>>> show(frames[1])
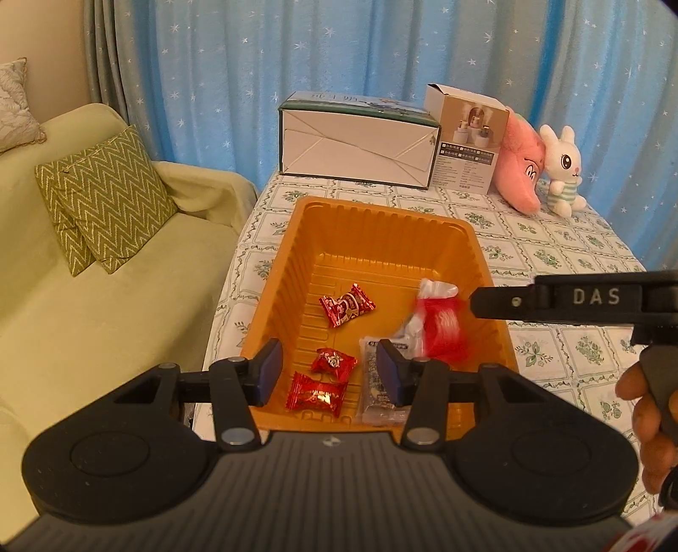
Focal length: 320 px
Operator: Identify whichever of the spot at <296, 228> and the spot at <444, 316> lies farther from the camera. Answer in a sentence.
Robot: The spot at <296, 228> lies farther out.
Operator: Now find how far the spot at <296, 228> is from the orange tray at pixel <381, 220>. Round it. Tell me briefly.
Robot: Around 11 centimeters.
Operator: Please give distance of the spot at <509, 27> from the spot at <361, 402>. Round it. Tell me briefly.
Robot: Just about 82 centimeters.
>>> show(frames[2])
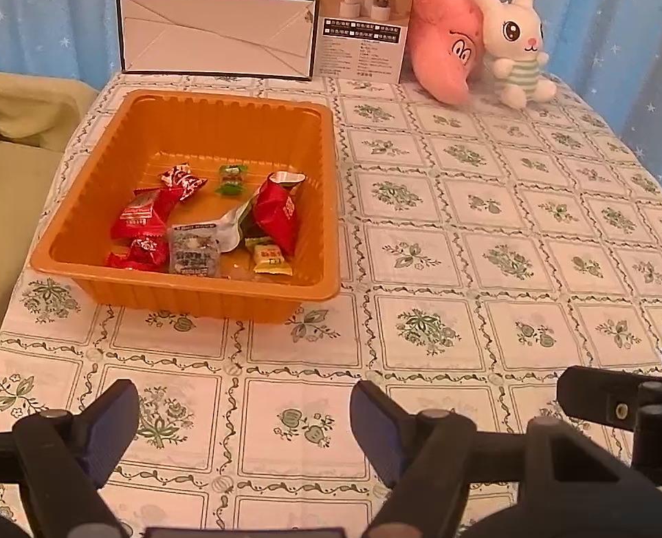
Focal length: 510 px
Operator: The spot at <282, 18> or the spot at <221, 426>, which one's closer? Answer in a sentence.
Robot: The spot at <221, 426> is closer.
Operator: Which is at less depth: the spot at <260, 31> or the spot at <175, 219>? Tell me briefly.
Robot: The spot at <175, 219>, by the look of it.
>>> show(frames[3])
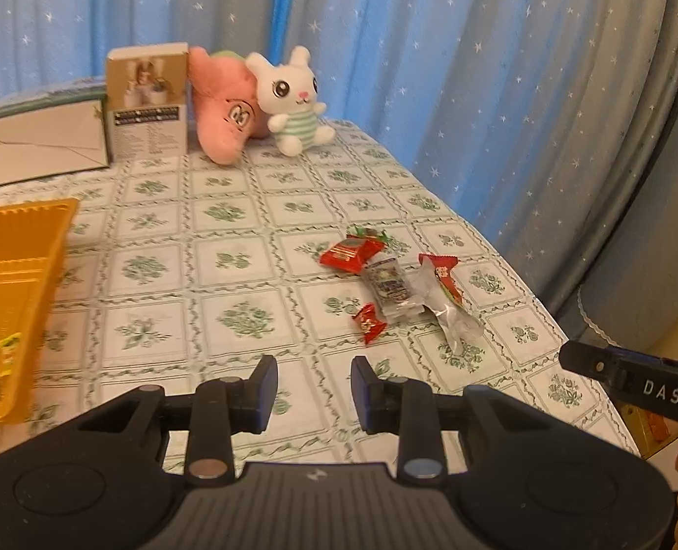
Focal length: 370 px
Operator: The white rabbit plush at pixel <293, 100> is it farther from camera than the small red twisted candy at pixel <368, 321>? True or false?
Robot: True.
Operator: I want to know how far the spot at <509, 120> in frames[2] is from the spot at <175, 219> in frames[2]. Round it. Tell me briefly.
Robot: Roughly 51 centimeters in a straight line.
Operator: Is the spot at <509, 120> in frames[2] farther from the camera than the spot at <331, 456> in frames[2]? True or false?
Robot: True.
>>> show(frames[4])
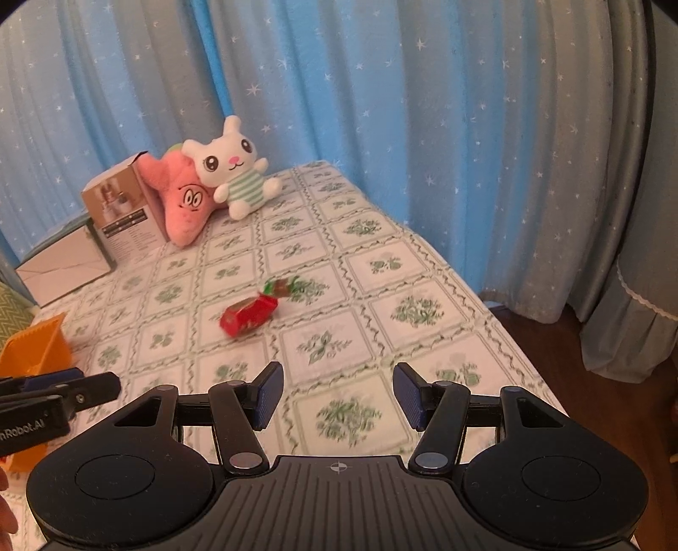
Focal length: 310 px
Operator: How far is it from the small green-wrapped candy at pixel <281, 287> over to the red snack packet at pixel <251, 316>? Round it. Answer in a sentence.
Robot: It comes to 6 centimeters.
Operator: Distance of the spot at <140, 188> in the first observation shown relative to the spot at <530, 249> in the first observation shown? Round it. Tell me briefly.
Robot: About 106 centimeters apart.
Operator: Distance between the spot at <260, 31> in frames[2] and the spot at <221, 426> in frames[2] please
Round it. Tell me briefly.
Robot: Estimated: 53 centimeters.
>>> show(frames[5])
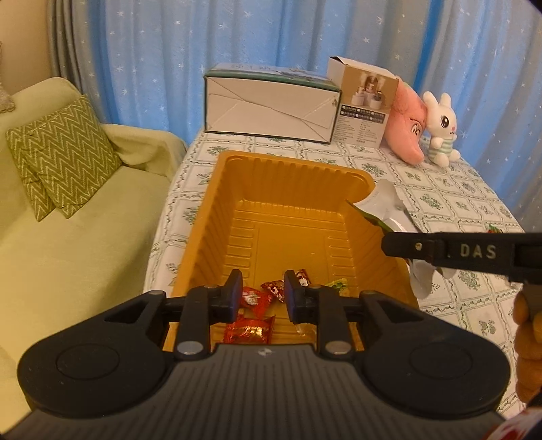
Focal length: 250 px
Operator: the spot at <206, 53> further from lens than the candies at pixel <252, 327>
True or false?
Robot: True.
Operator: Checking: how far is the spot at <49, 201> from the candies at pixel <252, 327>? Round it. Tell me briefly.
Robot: About 94 centimeters.
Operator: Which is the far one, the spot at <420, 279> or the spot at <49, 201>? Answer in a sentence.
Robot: The spot at <49, 201> is more distant.
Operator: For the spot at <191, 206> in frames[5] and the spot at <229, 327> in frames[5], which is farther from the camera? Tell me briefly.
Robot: the spot at <191, 206> in frames[5]
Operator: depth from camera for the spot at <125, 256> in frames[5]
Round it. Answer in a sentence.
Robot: It's about 66 centimeters away.
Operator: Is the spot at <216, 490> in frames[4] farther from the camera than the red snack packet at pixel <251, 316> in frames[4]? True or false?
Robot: False.
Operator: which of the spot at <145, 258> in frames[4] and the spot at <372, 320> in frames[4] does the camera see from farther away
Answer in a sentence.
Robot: I'd go with the spot at <145, 258> in frames[4].
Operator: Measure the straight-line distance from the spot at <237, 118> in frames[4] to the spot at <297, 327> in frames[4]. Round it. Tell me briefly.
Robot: Around 44 centimeters, point to point.
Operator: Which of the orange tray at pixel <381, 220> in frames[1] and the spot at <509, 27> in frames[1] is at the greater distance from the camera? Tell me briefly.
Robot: The spot at <509, 27> in frames[1], by depth.
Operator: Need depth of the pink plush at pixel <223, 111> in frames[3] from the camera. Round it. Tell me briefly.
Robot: Maybe 54 centimeters.
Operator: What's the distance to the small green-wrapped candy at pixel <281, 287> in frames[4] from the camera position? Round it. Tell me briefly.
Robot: Somewhere near 37 centimeters.
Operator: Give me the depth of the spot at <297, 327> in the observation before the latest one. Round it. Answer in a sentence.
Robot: I'd say 34 centimeters.
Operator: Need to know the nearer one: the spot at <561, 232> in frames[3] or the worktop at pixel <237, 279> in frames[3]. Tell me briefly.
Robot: The worktop at pixel <237, 279> in frames[3].
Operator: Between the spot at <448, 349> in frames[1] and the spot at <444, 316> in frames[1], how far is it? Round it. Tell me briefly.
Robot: Around 3 centimeters.
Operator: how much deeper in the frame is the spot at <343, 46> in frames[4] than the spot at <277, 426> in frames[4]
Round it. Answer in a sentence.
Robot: The spot at <343, 46> in frames[4] is farther by 32 centimeters.
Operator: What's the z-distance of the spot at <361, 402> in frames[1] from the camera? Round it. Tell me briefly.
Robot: 24 centimeters or so.
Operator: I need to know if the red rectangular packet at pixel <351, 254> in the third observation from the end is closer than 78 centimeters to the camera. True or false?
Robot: True.
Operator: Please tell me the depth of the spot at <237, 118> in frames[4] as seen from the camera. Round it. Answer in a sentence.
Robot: The spot at <237, 118> in frames[4] sits about 52 centimeters away.
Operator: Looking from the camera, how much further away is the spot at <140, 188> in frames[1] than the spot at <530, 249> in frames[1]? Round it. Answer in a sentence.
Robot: That's about 43 centimeters.
